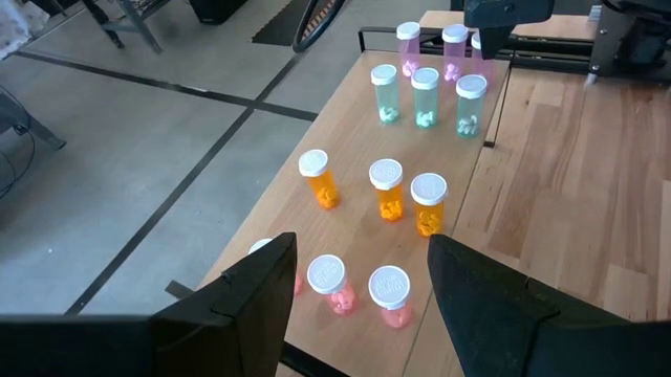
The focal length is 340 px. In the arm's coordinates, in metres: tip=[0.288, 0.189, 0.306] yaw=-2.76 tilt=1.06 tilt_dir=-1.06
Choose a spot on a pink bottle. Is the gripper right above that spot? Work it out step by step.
Pink bottle: at (327, 278)
Spot straight below the gripper: (409, 370)
Gap right in the picture ≈ -0.045 m
Gap up in the picture ≈ 0.047 m
Picture right, in the arm's axes = (cos(yaw), sin(yaw)) = (cos(-2.76), sin(-2.76)) = (-0.928, -0.372)
Picture up, in the arm's axes = (-sin(yaw), cos(yaw)) = (0.372, -0.928)
Move = gap right · picture right + gap up · picture up = -0.045 · (-0.928, -0.372) + 0.047 · (0.372, -0.928) = (0.059, -0.027) m
New position = tip + move = (0.288, 0.189) + (0.059, -0.027) = (0.347, 0.162) m
Length of the move = √(0.059² + (-0.027)²) = 0.065 m
Lined up (within 0.02 m)? 0.065 ≥ 0.02, so no
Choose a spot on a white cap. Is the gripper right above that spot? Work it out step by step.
White cap: at (390, 281)
Spot straight below the gripper: (409, 370)
Gap right in the picture ≈ -0.002 m
Gap up in the picture ≈ 0.041 m
Picture right, in the arm's axes = (cos(yaw), sin(yaw)) = (cos(-2.76), sin(-2.76)) = (-0.928, -0.372)
Picture up, in the arm's axes = (-sin(yaw), cos(yaw)) = (0.372, -0.928)
Move = gap right · picture right + gap up · picture up = -0.002 · (-0.928, -0.372) + 0.041 · (0.372, -0.928) = (0.017, -0.037) m
New position = tip + move = (0.288, 0.189) + (0.017, -0.037) = (0.305, 0.152) m
Length of the move = √(0.017² + (-0.037)²) = 0.041 m
Lined up (within 0.02 m)? 0.041 ≥ 0.02, so no
